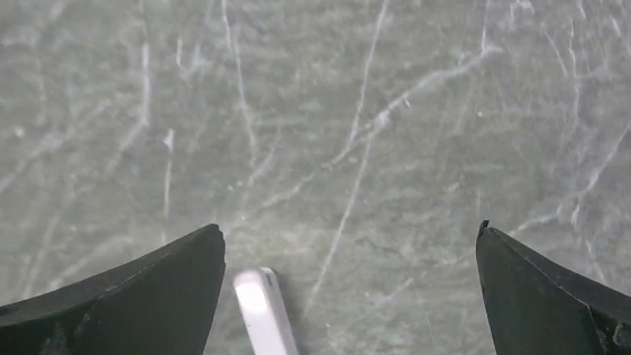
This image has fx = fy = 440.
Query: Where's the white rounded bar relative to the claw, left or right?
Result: left
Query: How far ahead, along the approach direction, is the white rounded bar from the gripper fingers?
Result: roughly 2.7 in
